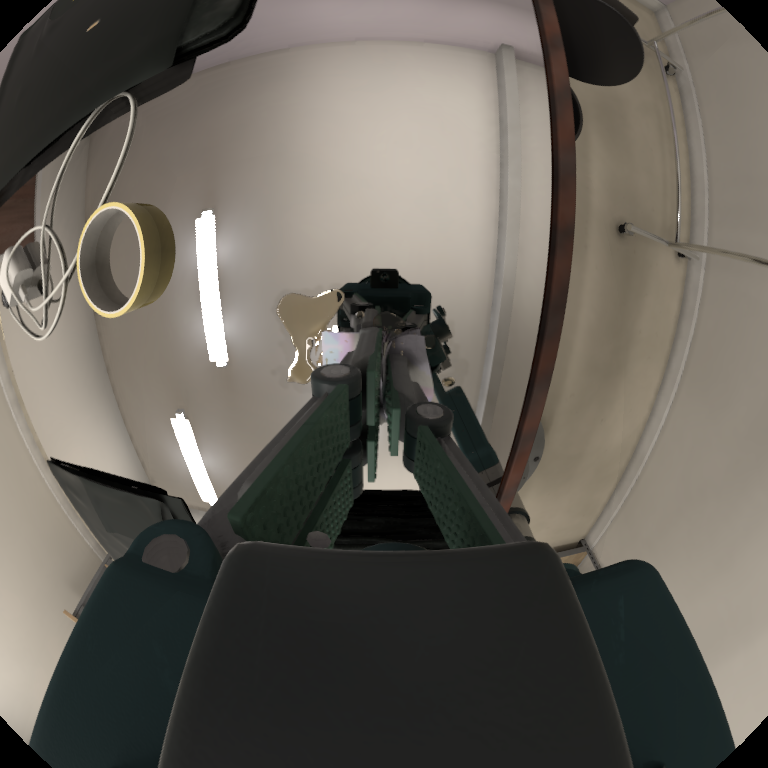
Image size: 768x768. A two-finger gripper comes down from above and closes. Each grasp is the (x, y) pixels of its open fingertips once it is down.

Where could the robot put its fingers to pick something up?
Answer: [[119, 227], [121, 189]]

